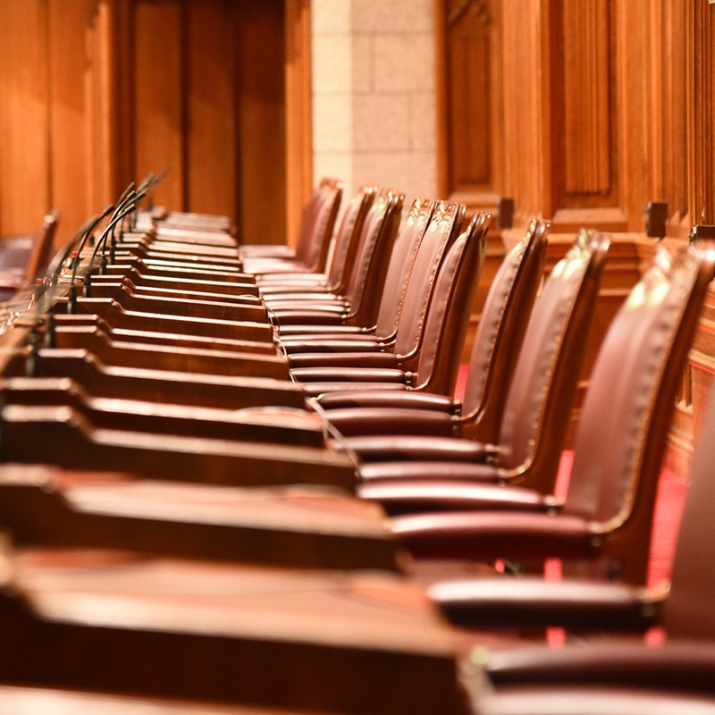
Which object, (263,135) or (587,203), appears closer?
(587,203)

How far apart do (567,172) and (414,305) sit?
354 cm

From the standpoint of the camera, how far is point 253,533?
2153 mm

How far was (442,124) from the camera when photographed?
13.9m

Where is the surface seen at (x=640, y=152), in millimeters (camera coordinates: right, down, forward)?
(1172, -850, 9465)

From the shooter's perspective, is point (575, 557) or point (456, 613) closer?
point (456, 613)

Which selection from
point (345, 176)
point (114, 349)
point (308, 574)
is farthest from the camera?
point (345, 176)

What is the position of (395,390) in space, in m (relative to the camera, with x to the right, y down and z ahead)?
(0.10, 0.08, 5.76)

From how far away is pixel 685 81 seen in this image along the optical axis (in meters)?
8.54

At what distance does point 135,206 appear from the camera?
8.93m

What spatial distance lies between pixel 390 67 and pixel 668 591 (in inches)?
453

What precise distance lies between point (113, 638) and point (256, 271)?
9192 mm

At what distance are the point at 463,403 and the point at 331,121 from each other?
9.17 m

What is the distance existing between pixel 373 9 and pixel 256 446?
446 inches

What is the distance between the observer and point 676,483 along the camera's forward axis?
8242 millimetres

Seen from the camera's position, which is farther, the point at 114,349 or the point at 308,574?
the point at 114,349

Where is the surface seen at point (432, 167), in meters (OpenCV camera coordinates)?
(0.47, -1.19, 14.28)

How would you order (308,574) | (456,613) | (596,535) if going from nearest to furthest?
(308,574)
(456,613)
(596,535)

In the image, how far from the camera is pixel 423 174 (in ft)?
46.8

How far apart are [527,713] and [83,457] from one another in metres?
0.82

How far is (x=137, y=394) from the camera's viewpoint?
3.78 meters

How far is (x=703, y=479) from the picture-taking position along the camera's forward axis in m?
2.93

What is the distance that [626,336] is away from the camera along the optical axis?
11.7 feet
